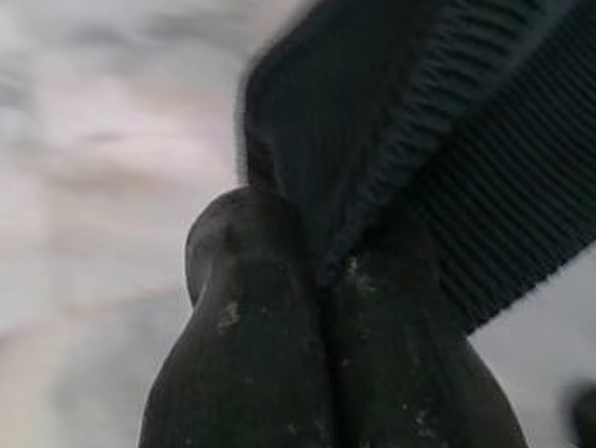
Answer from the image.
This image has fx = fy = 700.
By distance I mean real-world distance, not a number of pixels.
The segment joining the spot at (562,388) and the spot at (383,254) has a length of 72.8 cm.
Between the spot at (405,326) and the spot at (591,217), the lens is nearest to the spot at (405,326).
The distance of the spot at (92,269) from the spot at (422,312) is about 75.3 cm.
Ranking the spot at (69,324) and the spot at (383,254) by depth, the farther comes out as the spot at (69,324).
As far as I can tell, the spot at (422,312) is 6.6 cm from the camera.
